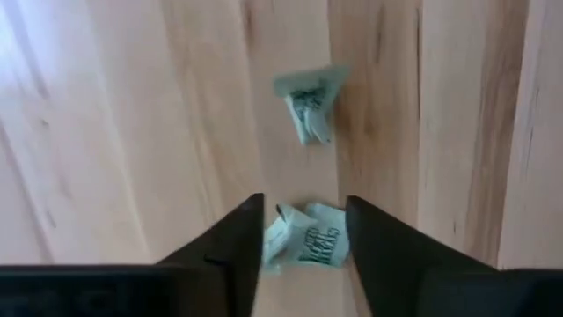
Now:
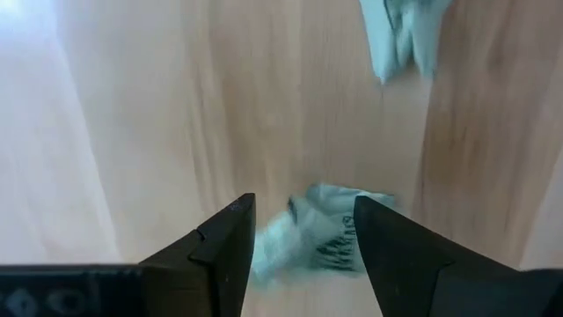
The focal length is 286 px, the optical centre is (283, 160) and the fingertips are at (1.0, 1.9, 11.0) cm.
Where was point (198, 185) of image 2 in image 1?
[201, 210]
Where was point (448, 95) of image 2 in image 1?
[346, 150]
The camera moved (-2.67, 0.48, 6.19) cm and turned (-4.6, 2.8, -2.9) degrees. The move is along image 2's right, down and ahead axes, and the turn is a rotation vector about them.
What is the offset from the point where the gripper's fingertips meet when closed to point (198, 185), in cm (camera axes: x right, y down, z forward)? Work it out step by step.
Same point in image 1: (201, 210)
Lens distortion: small
With the camera's turn undone = (201, 210) rotated by (4.6, -2.8, 2.9) degrees = (185, 183)
Disparity in x = 185 - 198 = -13 px
Pixels from centre = 185 - 283 = -98 px
Depth = (focal length × move right - pixels from centre × move ahead) / disparity = (286 × (-2.67) - (-98) × 6.19) / (-13) = (-763.62 - (-606.62)) / (-13) = -157 / (-13) = 12.1 cm
Right of the camera = (x - centre x) × depth / focal length = (198 - 283) × 12.1 / 286 = -3.6 cm
Down from the camera = (y - centre y) × depth / focal length = (185 - 160) × 12.1 / 286 = 1.1 cm
From the fingertips = (right, down, depth) - fingertips = (-3.6, 1.1, 12.1) - (1.0, 1.9, 11.0) = (-4.6, -0.8, 1.1) cm
Between the fingers? maybe
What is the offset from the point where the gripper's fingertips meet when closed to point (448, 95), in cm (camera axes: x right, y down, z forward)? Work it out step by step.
Same point in image 1: (346, 150)
Lens distortion: small
With the camera's turn undone = (346, 150) rotated by (4.6, -2.8, 2.9) degrees = (333, 130)
Disparity in x = 333 - 448 = -115 px
Pixels from centre = 333 - 283 = 50 px
Depth = (focal length × move right - pixels from centre × move ahead) / disparity = (286 × (-2.67) - 50 × 6.19) / (-115) = (-763.62 - 309.5) / (-115) = -1073.12 / (-115) = 9.3 cm
Right of the camera = (x - centre x) × depth / focal length = (448 - 283) × 9.3 / 286 = 5.4 cm
Down from the camera = (y - centre y) × depth / focal length = (95 - 160) × 9.3 / 286 = -2.1 cm
From the fingertips = (right, down, depth) - fingertips = (5.4, -2.1, 9.3) - (1.0, 1.9, 11.0) = (4.4, -4.0, -1.7) cm
Between the fingers? no
